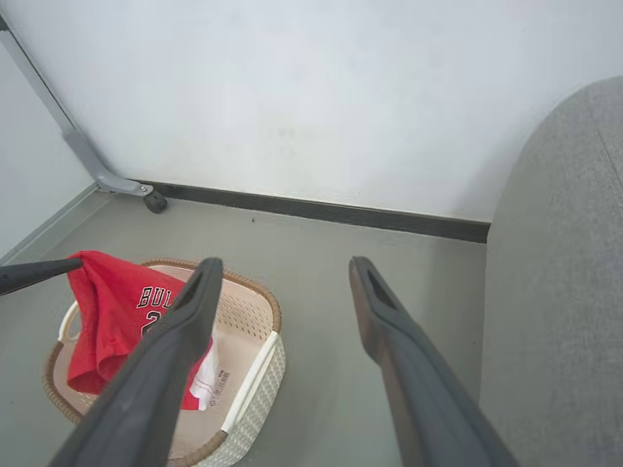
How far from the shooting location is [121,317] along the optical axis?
1.032ft

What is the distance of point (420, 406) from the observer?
0.065 m

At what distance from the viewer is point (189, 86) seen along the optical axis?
2.037ft

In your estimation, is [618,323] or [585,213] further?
[585,213]

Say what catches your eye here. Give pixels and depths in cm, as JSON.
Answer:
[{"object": "caster", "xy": [156, 202], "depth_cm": 83.2}, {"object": "basket", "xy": [258, 363], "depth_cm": 33.5}, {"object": "clothing", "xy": [109, 312], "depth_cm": 30.8}, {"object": "dark skirting board", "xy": [337, 210], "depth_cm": 68.3}, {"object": "seat", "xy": [609, 259], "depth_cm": 18.6}]

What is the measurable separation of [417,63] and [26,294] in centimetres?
94.8

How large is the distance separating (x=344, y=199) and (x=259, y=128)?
0.216 meters

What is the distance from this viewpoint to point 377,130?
53.4 cm

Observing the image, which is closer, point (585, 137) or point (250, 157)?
point (585, 137)

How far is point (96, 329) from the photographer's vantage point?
0.296 m

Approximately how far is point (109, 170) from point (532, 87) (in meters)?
1.011

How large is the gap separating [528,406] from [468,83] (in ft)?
1.292

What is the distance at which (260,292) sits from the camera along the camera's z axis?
1.380 ft

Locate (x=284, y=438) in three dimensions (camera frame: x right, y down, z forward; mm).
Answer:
(-37, 282, 417)

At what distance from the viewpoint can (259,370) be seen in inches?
13.18

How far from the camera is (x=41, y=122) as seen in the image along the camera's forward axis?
2.495 ft

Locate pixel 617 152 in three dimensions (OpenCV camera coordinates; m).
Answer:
(0.218, -0.058, 0.232)

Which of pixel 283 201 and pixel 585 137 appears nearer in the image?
pixel 585 137
